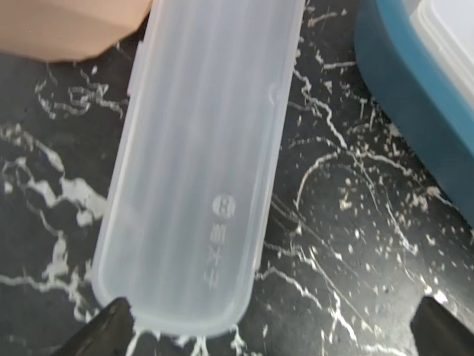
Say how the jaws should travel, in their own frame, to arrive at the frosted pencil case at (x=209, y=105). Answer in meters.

left by 0.034 m, then up by 0.035 m, then forward by 0.084 m

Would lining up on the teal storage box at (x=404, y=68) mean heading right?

yep

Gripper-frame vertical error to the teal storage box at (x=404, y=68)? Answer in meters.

up by 0.067 m

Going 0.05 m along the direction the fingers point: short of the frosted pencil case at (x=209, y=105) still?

yep

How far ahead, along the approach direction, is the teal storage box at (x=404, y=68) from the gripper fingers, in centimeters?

2.7 cm

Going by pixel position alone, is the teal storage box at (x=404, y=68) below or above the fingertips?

above

